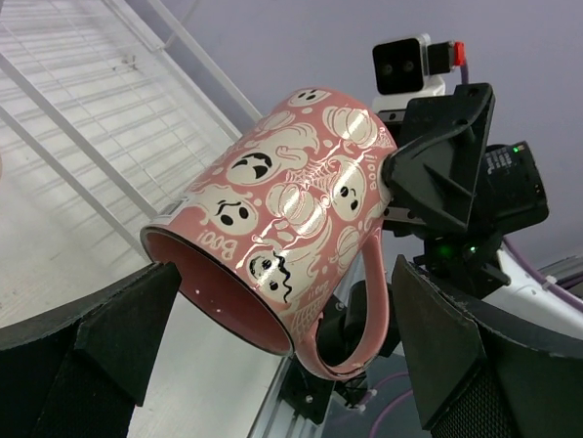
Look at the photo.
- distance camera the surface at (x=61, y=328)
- 8.4 cm
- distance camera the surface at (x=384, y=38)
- 58.9 cm
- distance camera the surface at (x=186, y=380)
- 39.9 cm
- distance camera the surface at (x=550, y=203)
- 63.6 cm
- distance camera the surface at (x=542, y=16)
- 51.7 cm
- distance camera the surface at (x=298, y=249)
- 15.4 cm
